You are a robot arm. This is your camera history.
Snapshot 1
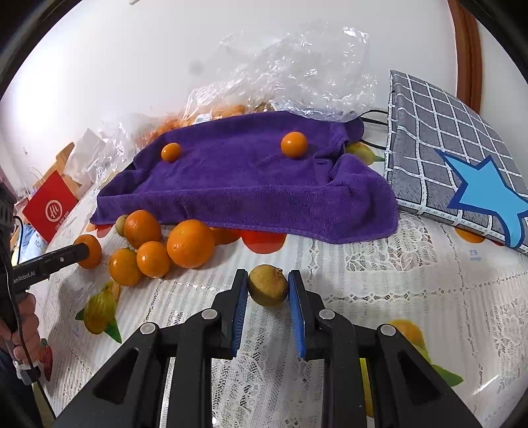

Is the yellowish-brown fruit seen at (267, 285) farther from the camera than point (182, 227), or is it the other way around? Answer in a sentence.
Given the yellowish-brown fruit seen at (267, 285) and point (182, 227), the farther one from the lens is point (182, 227).
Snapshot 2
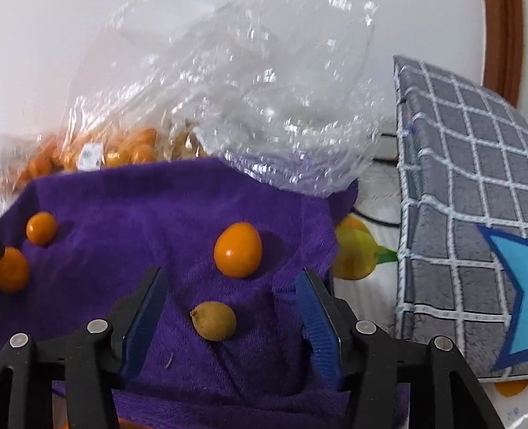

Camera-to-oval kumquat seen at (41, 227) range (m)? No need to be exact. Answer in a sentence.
The oval kumquat seen at (41, 227) has a depth from the camera of 0.21 metres.
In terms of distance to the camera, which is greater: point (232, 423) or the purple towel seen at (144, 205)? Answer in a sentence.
Checking point (232, 423) against the purple towel seen at (144, 205), the farther from the camera turns out to be the purple towel seen at (144, 205).
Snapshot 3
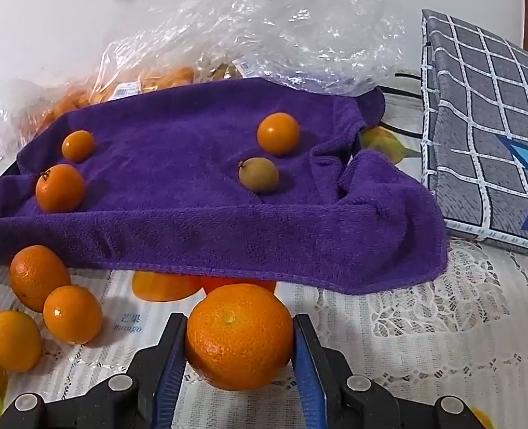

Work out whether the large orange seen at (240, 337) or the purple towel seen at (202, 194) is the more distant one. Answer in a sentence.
Of the large orange seen at (240, 337) and the purple towel seen at (202, 194), the one with the larger depth is the purple towel.
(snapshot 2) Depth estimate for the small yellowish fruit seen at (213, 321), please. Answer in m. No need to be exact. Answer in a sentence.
The small yellowish fruit seen at (213, 321) is at a depth of 0.14 metres.
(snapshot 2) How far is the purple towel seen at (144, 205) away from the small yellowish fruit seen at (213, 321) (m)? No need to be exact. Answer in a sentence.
Between the purple towel seen at (144, 205) and the small yellowish fruit seen at (213, 321), the distance is 0.16 metres.
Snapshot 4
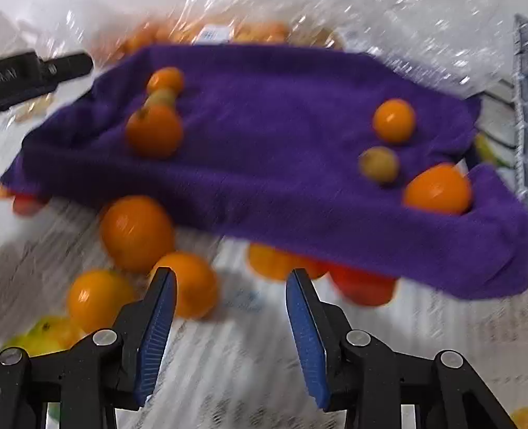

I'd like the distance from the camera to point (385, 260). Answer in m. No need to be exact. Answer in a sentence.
From the lens, point (385, 260) is about 0.16 metres away.
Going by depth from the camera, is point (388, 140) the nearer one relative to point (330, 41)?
yes
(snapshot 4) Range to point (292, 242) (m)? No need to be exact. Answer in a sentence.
The depth of point (292, 242) is 0.17 metres.
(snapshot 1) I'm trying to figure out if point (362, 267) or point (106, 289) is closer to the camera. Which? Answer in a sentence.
Of point (362, 267) and point (106, 289), the shallower in depth is point (362, 267).
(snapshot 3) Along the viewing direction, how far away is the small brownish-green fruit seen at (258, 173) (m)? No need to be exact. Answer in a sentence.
Looking through the camera, the small brownish-green fruit seen at (258, 173) is about 0.19 metres away.
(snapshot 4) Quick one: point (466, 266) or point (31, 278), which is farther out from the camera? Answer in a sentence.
Comparing how far point (31, 278) and point (466, 266) are from the camera, the farther is point (31, 278).
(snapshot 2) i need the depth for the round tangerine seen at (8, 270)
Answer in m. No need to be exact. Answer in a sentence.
The round tangerine seen at (8, 270) has a depth from the camera of 0.16 metres.
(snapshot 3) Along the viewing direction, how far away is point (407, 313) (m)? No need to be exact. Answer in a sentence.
Relative to the camera, point (407, 313) sits at a depth of 0.14 metres.
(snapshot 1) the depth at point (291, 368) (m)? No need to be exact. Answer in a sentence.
Point (291, 368) has a depth from the camera of 0.09 metres.
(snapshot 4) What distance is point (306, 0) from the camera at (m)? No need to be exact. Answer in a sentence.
Seen from the camera, point (306, 0) lies at a depth of 0.34 metres.
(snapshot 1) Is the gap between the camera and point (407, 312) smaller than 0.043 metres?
no
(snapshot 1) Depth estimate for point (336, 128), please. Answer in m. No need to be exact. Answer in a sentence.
The photo places point (336, 128) at a depth of 0.21 metres.
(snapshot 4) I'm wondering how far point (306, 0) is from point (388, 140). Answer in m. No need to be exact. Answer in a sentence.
Taking depth into account, point (388, 140) and point (306, 0) are 0.25 metres apart.
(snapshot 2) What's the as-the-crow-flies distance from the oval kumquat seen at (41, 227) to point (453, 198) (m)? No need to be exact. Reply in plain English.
Straight-line distance, the oval kumquat seen at (41, 227) to point (453, 198): 0.37 metres.
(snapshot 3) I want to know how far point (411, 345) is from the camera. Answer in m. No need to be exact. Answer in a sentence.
Point (411, 345) is at a depth of 0.12 metres.
